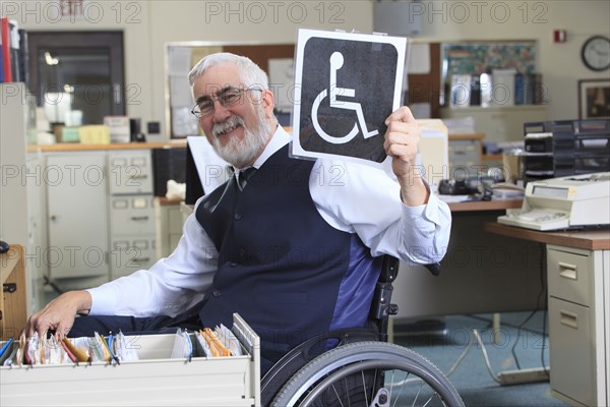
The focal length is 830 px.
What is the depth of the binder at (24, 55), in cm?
418.4
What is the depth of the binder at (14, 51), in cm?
394.7
